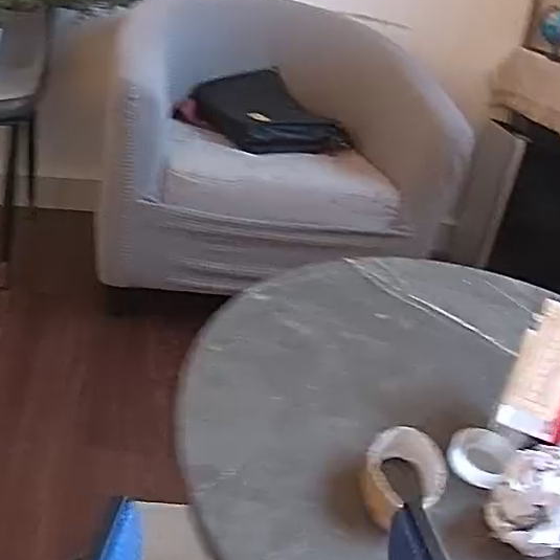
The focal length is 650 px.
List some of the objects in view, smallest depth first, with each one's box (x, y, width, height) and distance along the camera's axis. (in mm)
1. beige tape roll: [360, 426, 87, 105]; 341 mm
2. white tape roll: [447, 427, 69, 63]; 357 mm
3. black bag: [192, 69, 160, 85]; 1380 mm

